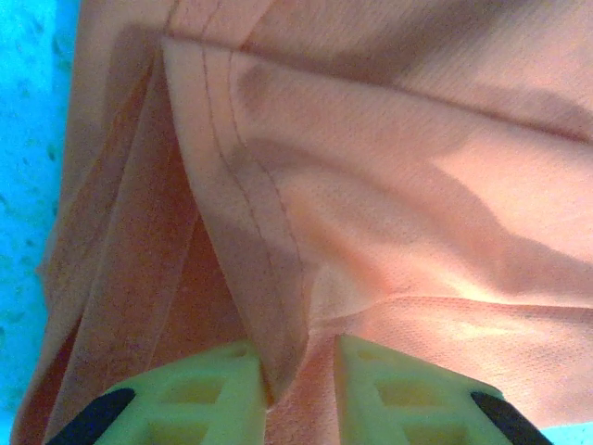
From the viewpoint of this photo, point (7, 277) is 8.6cm away.
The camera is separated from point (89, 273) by 8.6cm.
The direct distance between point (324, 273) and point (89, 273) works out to 5.7cm.
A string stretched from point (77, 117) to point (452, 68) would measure 9.3cm.
